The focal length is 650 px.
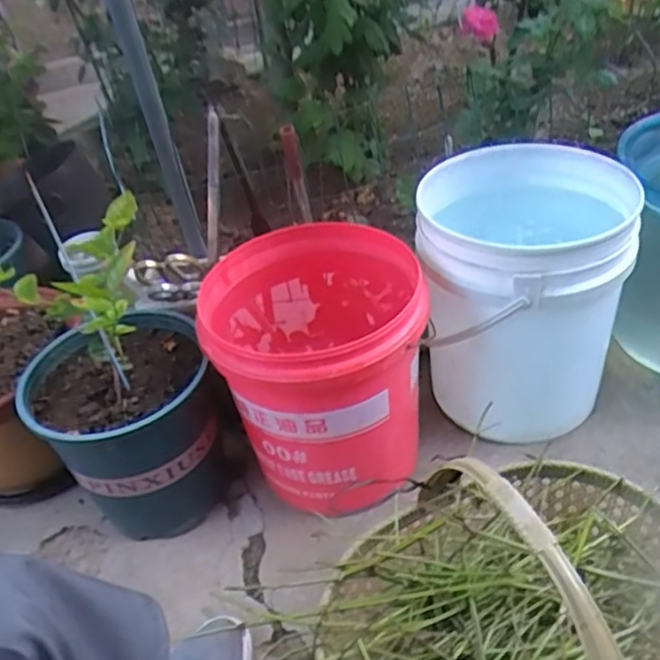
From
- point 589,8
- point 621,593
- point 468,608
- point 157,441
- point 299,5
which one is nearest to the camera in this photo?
point 468,608

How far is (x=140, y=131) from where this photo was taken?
127.0 cm

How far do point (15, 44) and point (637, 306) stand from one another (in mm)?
1307

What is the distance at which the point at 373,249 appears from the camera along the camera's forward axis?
90.7cm

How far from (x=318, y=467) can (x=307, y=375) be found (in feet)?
0.617

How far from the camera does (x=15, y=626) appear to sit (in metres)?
0.354

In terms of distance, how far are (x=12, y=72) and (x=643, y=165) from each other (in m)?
1.447

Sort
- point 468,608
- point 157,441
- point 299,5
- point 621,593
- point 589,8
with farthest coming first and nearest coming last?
point 299,5 → point 589,8 → point 157,441 → point 621,593 → point 468,608

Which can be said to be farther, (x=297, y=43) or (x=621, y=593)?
(x=297, y=43)

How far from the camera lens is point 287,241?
0.926m

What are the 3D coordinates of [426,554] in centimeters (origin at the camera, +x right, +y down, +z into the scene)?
(10.8, 25.1, 72.7)

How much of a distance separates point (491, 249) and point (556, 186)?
233 mm

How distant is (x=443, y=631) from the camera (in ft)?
2.140

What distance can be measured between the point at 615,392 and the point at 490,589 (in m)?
0.521

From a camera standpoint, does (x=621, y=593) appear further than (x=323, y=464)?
No

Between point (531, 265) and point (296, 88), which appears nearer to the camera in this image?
point (531, 265)

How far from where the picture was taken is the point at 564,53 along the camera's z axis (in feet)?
3.492

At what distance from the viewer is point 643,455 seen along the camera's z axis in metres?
0.965

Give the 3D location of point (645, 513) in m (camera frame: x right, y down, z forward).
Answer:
(0.361, 0.210, 0.742)

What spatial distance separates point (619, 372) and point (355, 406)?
54.6 centimetres

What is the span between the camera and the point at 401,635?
2.160ft

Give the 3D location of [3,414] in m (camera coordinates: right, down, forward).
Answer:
(-0.443, 0.114, 0.879)

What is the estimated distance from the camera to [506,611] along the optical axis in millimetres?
656
